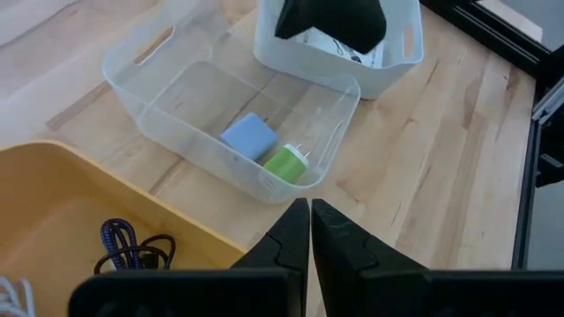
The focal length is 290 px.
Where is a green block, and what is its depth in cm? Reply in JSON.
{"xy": [286, 165], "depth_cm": 27.3}
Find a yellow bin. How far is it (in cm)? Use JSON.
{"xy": [53, 211], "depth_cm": 23.2}
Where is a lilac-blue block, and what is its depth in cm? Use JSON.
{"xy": [248, 136], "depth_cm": 28.4}
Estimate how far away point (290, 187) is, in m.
0.25
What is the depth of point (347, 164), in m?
0.34
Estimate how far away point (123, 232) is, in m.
0.23
